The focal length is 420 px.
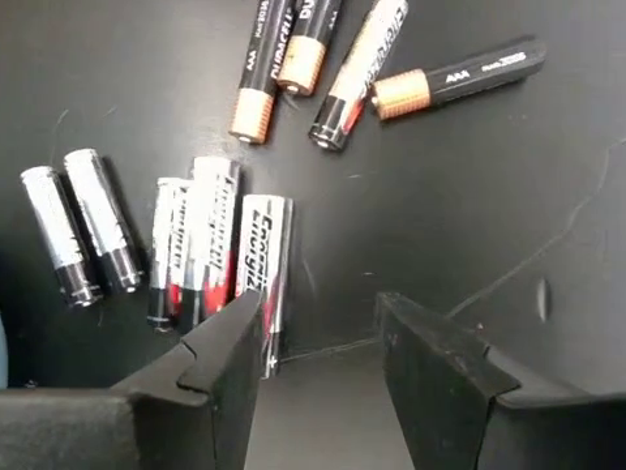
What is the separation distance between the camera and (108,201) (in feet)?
0.402

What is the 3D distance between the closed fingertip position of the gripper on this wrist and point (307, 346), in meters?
0.019

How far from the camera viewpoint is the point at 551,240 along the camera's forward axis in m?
0.120

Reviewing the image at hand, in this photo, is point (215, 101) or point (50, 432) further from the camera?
point (215, 101)

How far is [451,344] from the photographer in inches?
3.01

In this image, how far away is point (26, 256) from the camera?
12.8 centimetres

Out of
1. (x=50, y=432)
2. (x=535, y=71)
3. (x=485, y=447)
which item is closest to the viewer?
(x=50, y=432)

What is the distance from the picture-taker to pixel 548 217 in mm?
120

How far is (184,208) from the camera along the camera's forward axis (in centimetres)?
12.1

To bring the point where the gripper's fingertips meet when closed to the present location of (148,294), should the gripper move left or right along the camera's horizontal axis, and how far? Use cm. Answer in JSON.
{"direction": "left", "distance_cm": 5.3}

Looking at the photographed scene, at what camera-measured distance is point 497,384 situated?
6.3 cm

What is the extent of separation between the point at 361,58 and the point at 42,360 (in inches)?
5.27

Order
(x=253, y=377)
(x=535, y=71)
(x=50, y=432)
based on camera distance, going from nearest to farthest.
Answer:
(x=50, y=432) < (x=253, y=377) < (x=535, y=71)

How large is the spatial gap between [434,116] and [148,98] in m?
0.085

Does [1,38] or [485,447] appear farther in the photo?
[1,38]

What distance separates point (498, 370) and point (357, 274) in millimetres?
58

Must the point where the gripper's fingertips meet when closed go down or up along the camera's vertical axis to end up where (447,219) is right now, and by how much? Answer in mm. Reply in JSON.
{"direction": "up", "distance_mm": 25}

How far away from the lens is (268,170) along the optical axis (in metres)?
0.124

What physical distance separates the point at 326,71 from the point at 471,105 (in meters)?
0.041

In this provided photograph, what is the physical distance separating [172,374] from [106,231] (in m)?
0.076

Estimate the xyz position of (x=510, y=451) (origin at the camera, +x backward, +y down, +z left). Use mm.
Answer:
(-56, 28, -25)

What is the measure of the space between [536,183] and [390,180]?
39mm

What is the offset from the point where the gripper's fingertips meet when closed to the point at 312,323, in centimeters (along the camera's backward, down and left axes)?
(-1.4, 0.5, 0.2)

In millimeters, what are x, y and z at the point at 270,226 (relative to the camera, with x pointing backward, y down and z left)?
(-117, -2, 12)

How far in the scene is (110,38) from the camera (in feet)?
0.413

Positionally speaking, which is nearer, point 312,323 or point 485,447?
point 485,447

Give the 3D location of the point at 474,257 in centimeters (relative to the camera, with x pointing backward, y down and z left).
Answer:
(-12.1, 0.6, -4.4)
